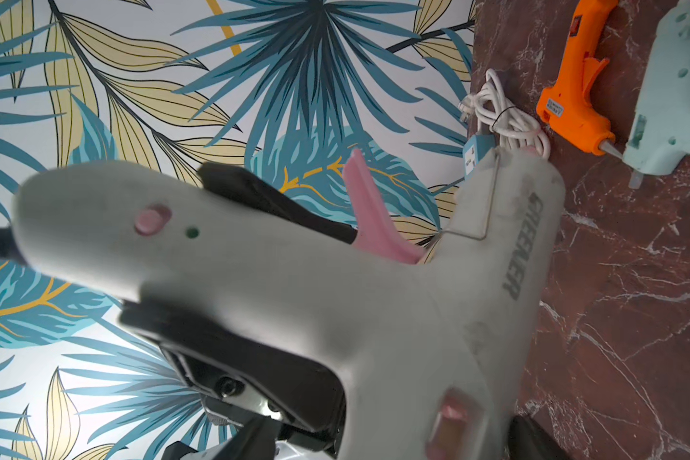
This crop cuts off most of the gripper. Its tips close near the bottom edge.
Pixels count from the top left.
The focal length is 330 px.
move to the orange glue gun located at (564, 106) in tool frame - 0.168 meters to the right, 0.062 meters up and 0.275 meters forward
